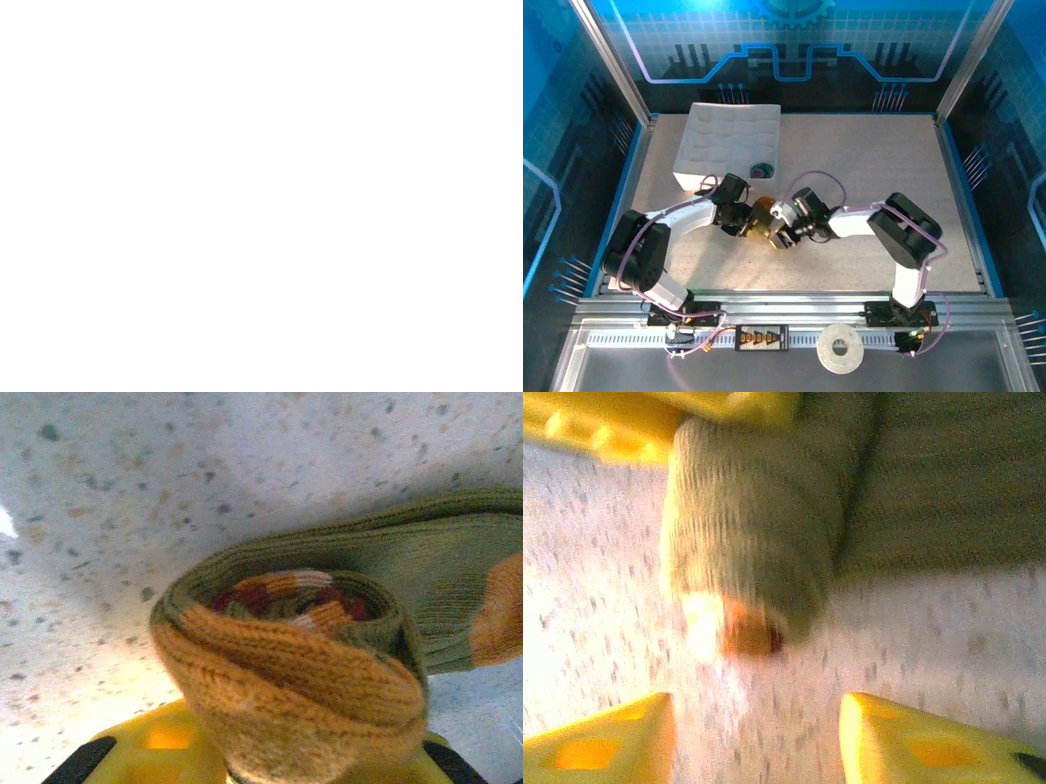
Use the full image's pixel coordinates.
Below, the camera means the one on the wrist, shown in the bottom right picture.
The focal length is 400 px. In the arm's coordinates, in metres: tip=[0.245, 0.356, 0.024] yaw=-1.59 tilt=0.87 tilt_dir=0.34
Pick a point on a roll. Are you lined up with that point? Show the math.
Roll: pixel (751, 522)
Going straight down, the gripper lands at: (779, 713)
Gap right in the picture ≈ 0.009 m (measured in the arm's xy plane; from this camera angle, the point appears left of the landing spot)
Gap up in the picture ≈ 0.037 m
Picture right, in the arm's axes = (cos(yaw), sin(yaw)) = (cos(-1.59), sin(-1.59)) = (-0.019, -1.000)
Picture up, in the arm's axes = (-sin(yaw), cos(yaw)) = (1.000, -0.019)
Move = gap right × picture right + gap up × picture up = 0.009 × (-0.019, -1.000) + 0.037 × (1.000, -0.019) = (0.037, -0.010) m
Goal = tip + move = (0.245, 0.356) + (0.037, -0.010) = (0.282, 0.346) m
Length of the move = √(0.037² + (-0.010)²) = 0.038 m
Lined up (within 0.02 m)? 0.038 ≥ 0.02, so no
